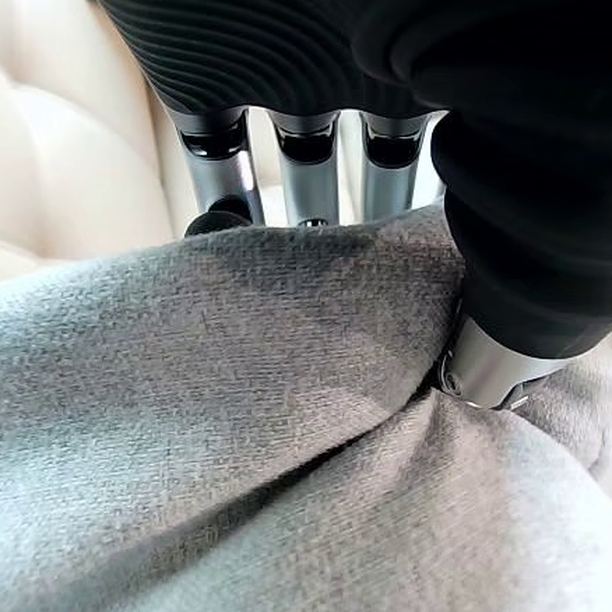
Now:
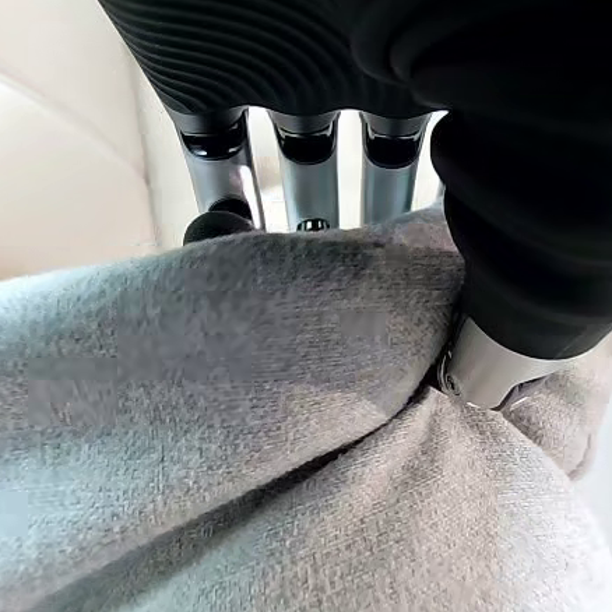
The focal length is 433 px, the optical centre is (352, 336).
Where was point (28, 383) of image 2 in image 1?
moved
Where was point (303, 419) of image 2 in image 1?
moved
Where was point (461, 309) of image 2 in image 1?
on the gripper
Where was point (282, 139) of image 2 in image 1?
on the gripper
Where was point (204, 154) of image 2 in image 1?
on the gripper
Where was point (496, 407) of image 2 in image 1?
moved
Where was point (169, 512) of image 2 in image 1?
moved
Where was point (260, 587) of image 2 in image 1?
moved
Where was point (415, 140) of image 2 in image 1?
on the gripper
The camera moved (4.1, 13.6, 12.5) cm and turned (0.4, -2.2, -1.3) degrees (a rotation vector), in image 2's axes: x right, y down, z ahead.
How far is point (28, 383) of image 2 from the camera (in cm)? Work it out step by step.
Match in image 1: it moved, so can't triangulate
Estimated depth ≈ 7.0 cm
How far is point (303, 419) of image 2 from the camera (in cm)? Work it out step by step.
Match in image 1: it moved, so can't triangulate
Estimated depth ≈ 7.3 cm
